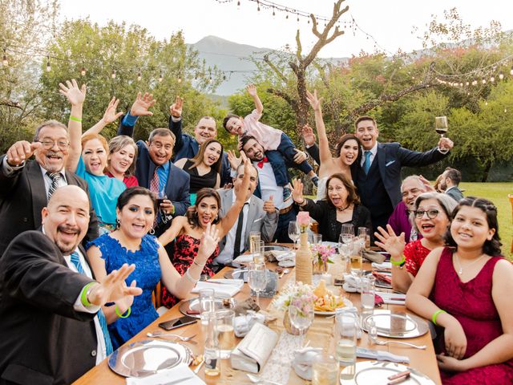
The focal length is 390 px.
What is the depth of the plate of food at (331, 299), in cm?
213.5
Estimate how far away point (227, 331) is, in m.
1.69
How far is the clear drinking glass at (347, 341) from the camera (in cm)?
152.5
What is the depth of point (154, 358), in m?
1.68
